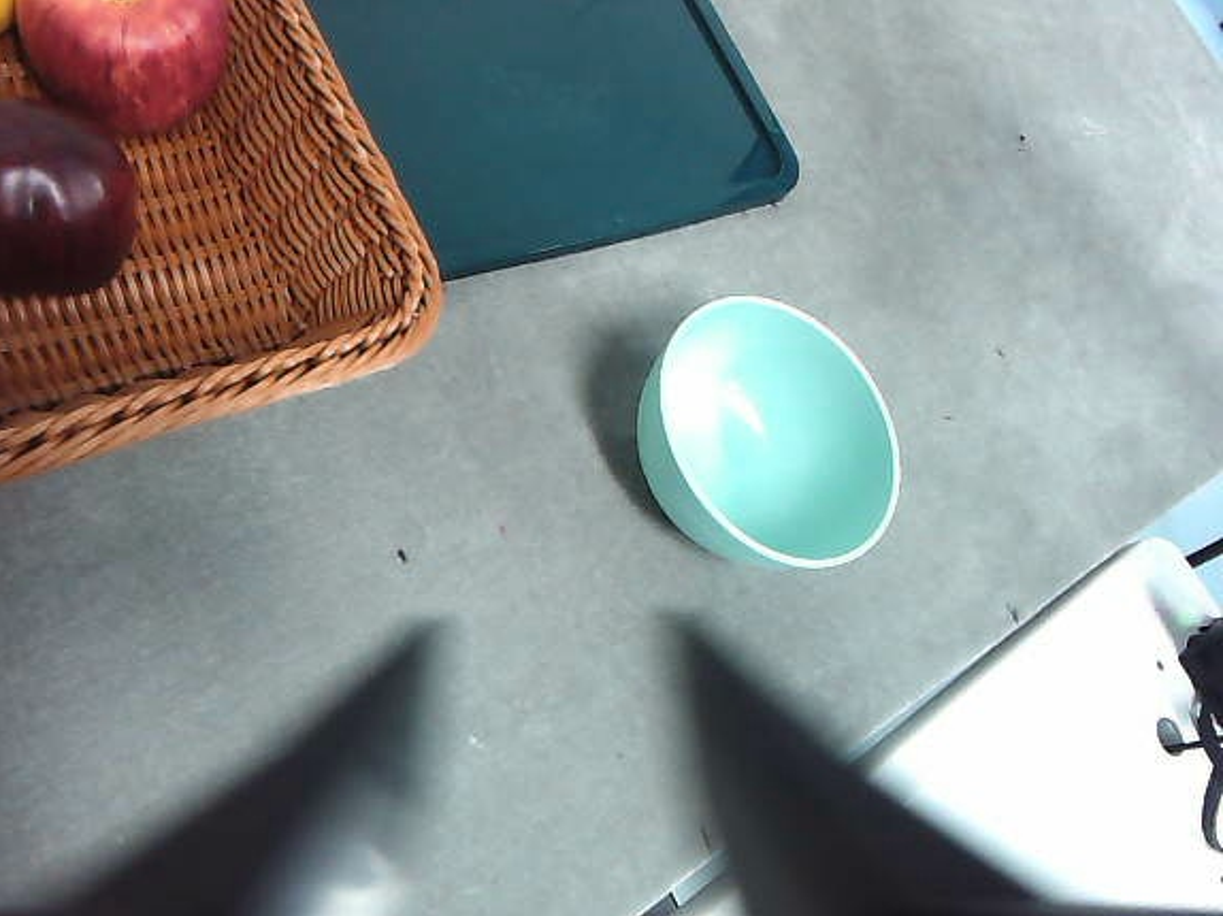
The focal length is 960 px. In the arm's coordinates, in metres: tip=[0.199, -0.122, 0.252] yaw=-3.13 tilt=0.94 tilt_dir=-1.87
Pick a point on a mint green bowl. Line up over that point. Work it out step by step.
Mint green bowl: pixel (772, 431)
Where the gripper would land: (283, 838)
Gap right in the picture ≈ 0.206 m
Gap up in the picture ≈ 0.188 m
Picture right, in the arm's axes = (cos(yaw), sin(yaw)) = (cos(-3.13), sin(-3.13)) = (-1.000, -0.012)
Picture up, in the arm's axes = (-sin(yaw), cos(yaw)) = (0.012, -1.000)
Move = gap right * picture right + gap up * picture up = 0.206 * (-1.000, -0.012) + 0.188 * (0.012, -1.000) = (-0.204, -0.190) m
Target = tip + move = (0.199, -0.122) + (-0.204, -0.190) = (-0.005, -0.312) m
Length of the move = sqrt((-0.204)^2 + (-0.190)^2) = 0.279 m
Lined up before moving (within 0.02 m)? 0.279 >= 0.02, so no
